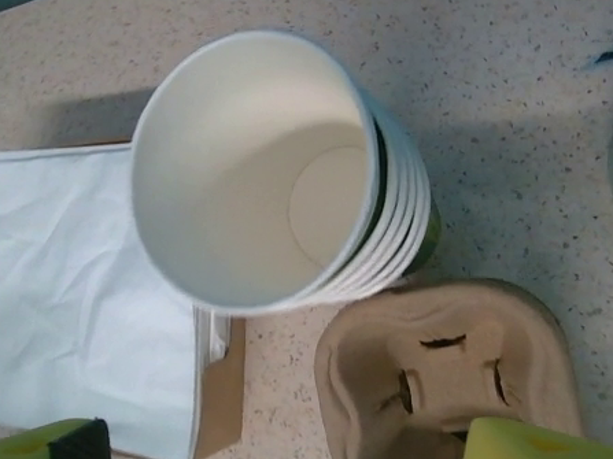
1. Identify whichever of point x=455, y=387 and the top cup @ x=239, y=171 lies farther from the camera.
point x=455, y=387
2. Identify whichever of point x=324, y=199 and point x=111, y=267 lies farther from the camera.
point x=111, y=267
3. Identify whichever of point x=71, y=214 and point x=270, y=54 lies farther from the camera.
point x=71, y=214
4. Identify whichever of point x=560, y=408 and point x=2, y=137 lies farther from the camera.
point x=2, y=137
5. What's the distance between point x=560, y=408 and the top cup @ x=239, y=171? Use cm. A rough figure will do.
about 16 cm
